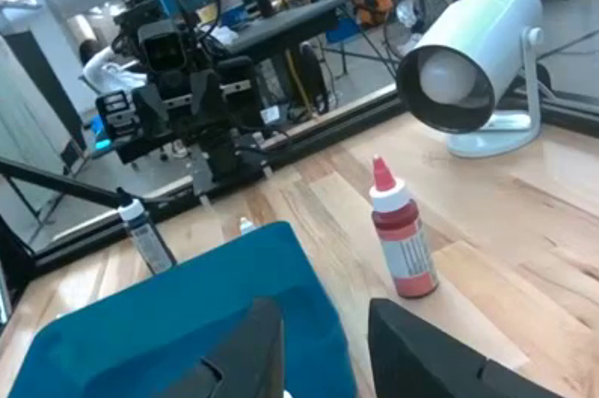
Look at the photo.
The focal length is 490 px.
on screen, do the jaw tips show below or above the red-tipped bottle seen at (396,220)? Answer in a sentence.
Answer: In the 2D image, the jaw tips are below the red-tipped bottle seen at (396,220).
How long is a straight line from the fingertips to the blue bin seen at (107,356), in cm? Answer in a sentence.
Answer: Measured from the fingertips, the blue bin seen at (107,356) is 41.3 centimetres away.
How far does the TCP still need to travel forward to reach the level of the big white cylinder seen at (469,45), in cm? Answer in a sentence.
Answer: The approach-axis offset between the TCP and the big white cylinder seen at (469,45) is 40.8 centimetres.
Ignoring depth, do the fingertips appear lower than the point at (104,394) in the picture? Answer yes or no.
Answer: No.
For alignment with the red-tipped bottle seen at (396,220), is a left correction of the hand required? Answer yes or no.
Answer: No
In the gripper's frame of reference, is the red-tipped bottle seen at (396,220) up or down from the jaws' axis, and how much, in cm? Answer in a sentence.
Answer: The TCP, moving up or down in gripper coordinates to center on the red-tipped bottle seen at (396,220), needs to go 6.3 centimetres down.
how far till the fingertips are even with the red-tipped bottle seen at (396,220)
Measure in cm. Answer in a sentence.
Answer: The red-tipped bottle seen at (396,220) lies ahead of the gripper tips, along the gripper axis, by 24.5 centimetres.
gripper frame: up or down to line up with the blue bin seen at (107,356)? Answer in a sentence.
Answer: For pointing at the blue bin seen at (107,356), the required vertical shift in the gripper's frame is down.
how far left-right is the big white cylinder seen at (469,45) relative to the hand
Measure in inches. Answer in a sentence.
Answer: The lateral offset of the big white cylinder seen at (469,45) from the gripper fingertips is 6.8 inches to the right.
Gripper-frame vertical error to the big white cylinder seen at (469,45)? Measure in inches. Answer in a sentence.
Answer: The TCP, moving up or down in the tool frame to center on the big white cylinder seen at (469,45), needs to go 2.3 inches up.
